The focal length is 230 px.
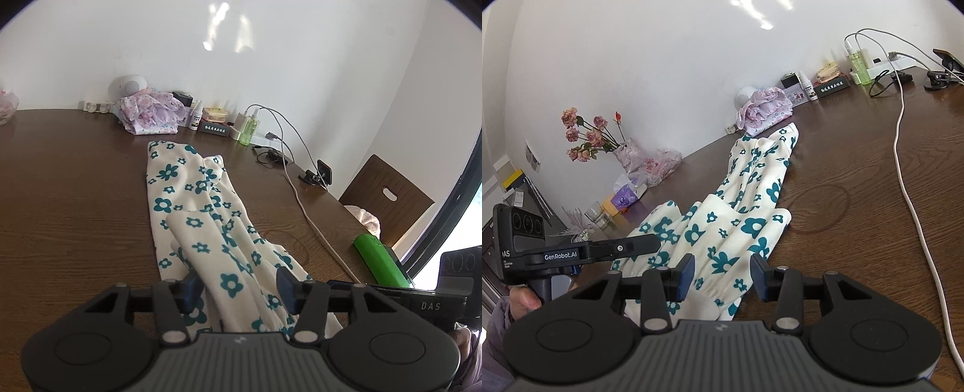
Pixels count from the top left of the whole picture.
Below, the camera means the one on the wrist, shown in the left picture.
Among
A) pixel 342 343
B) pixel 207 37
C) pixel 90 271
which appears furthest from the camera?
pixel 207 37

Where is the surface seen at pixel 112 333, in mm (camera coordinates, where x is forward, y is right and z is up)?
(55, -40, -36)

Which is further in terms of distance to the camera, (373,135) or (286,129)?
(373,135)

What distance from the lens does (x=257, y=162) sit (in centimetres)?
61.5

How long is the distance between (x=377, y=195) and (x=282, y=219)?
0.74m

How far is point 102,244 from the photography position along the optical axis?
206mm

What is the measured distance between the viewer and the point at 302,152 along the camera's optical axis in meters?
1.02

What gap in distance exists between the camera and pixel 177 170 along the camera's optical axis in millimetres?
326

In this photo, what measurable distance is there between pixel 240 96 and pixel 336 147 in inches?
25.07

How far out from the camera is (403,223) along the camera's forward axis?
29.83 inches

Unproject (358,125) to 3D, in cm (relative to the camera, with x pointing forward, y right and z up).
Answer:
(106.0, 65.8, 51.8)

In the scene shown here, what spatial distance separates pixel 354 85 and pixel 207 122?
78.6cm

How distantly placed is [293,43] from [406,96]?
2.831 ft

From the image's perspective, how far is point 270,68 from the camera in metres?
0.70

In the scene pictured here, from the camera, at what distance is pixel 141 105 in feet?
1.46

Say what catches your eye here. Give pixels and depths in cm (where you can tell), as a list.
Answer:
- wooden chair (389,196): 85.6 cm
- pale cable (304,208)
- small white spray bottle (195,118): 63.2 cm
- brown wooden table (75,196): 24.0 cm
- green bottle (249,128): 69.1 cm
- dark sign (215,128): 67.5 cm

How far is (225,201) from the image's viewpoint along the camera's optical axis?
32.6 cm

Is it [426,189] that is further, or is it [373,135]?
[373,135]
